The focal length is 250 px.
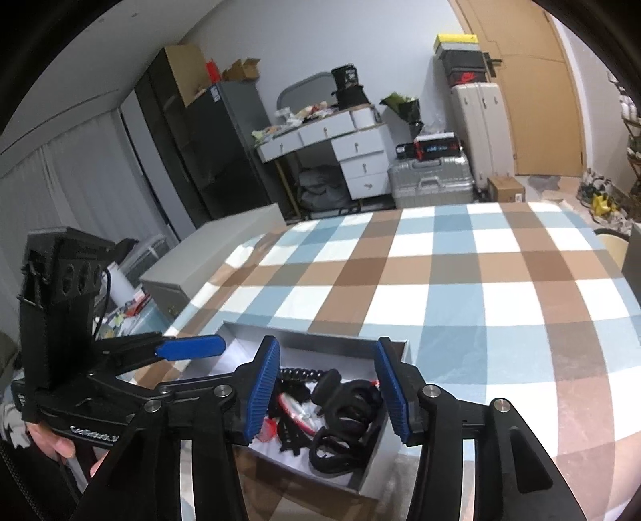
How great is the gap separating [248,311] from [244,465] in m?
0.23

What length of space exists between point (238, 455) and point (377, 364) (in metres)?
0.17

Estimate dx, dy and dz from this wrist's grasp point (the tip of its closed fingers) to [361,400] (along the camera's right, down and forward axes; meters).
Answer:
(0.022, 0.047, 0.025)

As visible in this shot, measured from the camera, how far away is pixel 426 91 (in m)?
1.34

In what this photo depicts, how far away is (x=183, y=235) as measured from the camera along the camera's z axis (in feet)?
9.21

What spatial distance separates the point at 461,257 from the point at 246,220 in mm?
537

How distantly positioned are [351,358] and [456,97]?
5.231 feet

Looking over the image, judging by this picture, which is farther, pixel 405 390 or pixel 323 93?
pixel 323 93

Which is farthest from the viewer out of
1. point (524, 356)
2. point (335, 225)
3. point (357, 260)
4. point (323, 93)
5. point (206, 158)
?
point (206, 158)

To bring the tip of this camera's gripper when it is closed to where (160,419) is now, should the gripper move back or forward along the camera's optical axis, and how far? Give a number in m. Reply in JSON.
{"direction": "back", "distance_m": 0.073}

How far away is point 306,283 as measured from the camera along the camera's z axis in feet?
1.18

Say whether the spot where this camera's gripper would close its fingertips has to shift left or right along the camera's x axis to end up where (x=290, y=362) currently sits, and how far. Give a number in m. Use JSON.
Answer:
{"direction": "left", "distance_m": 0.035}

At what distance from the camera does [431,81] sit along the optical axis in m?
1.27

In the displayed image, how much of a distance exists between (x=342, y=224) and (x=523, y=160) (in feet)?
6.29

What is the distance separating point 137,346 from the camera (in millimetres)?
142

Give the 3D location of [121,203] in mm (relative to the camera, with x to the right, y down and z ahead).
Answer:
(-2696, -984, 2283)

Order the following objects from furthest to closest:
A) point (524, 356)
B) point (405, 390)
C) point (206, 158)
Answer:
1. point (206, 158)
2. point (524, 356)
3. point (405, 390)

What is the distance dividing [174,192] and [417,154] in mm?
2637

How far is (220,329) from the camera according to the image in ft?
0.74

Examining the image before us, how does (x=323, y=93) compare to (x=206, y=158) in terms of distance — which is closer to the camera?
(x=323, y=93)

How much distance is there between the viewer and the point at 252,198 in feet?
6.56

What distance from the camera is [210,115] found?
5.104 ft

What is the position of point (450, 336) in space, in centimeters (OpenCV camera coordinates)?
(11.3, 5.3, 20.4)

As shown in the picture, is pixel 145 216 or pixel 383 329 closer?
pixel 383 329

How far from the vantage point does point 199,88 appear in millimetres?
1610

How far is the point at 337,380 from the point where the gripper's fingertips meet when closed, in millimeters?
53

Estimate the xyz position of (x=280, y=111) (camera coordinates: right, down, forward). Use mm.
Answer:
(-358, -1260, 1535)
